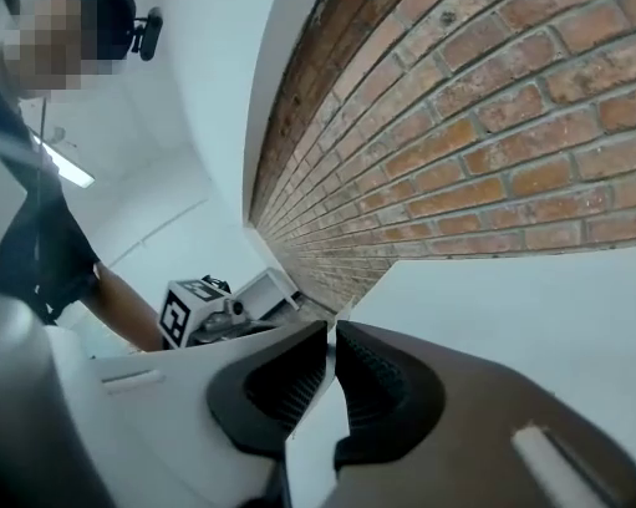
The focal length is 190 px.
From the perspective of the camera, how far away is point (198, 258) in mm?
2614

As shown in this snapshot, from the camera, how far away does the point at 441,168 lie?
0.301 meters

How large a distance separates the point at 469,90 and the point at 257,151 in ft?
2.786

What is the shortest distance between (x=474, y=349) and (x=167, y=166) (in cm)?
377.3

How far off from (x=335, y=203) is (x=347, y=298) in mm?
792

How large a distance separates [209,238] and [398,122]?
2992 mm

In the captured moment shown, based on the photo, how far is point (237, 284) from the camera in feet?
9.093

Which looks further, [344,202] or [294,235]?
[294,235]

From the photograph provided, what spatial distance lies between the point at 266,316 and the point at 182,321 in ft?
9.532

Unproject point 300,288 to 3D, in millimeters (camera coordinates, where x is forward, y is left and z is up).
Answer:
(2712, 255, -498)

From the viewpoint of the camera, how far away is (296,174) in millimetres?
788

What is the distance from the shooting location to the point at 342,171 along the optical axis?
0.541 meters

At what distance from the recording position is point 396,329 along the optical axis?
13.98 inches

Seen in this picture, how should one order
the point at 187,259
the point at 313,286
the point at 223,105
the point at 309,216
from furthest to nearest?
the point at 187,259 > the point at 313,286 > the point at 309,216 > the point at 223,105

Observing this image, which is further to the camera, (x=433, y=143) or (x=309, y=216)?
(x=309, y=216)

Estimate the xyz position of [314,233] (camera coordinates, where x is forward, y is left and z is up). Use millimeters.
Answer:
(1034, 22, 114)

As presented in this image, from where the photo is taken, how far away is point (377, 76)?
26.7 centimetres

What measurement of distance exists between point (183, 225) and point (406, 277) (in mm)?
3125

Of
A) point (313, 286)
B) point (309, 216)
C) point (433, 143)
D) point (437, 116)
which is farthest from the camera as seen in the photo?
point (313, 286)

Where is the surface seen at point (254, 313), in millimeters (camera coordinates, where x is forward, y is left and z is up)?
(2816, 983, -919)

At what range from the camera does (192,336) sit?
7.00 inches

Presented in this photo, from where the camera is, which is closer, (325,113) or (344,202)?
(325,113)

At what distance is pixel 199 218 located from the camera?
262.9 cm
